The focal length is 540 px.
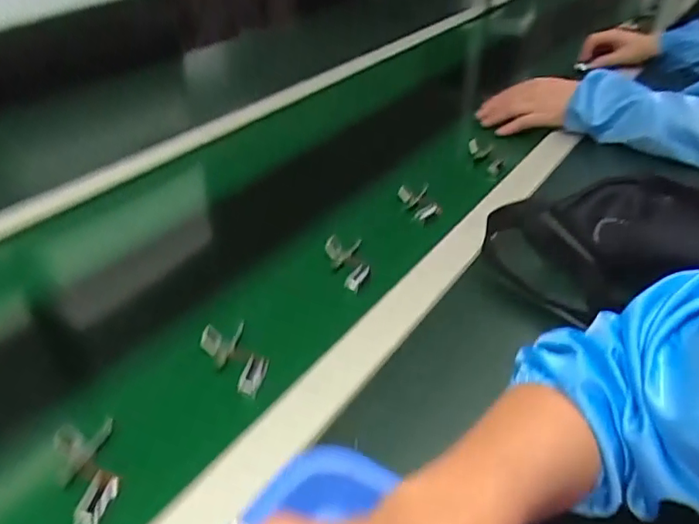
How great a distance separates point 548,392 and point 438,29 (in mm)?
1137

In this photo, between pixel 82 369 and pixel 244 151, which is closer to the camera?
pixel 244 151

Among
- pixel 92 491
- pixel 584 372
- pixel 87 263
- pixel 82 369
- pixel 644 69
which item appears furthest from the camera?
pixel 82 369

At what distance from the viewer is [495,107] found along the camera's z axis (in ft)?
2.552

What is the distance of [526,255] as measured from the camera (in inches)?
21.32

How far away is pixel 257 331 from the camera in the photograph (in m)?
1.234

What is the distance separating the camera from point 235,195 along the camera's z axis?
0.981 metres

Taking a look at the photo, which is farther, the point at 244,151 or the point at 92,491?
the point at 244,151

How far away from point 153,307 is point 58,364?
26.6cm

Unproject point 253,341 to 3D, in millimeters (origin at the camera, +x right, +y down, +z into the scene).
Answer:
(-221, 184, 1239)

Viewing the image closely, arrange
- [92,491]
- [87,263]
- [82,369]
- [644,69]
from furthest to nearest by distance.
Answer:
1. [82,369]
2. [87,263]
3. [644,69]
4. [92,491]

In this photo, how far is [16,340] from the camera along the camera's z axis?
119.5 cm

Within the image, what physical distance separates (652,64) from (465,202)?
0.565 meters

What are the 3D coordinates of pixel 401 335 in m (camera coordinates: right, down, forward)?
(0.044, 0.063, 0.460)

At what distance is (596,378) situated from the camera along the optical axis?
28.9 cm

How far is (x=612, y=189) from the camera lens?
0.488 metres

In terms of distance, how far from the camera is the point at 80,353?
1243mm

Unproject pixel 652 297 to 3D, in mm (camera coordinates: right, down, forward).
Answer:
(173, 21, 308)

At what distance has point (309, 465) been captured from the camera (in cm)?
32.5

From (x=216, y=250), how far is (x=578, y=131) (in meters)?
0.708

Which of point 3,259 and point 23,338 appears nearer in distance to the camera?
point 3,259

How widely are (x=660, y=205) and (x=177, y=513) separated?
46.2 centimetres

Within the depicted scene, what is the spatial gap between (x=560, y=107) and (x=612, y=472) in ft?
1.958
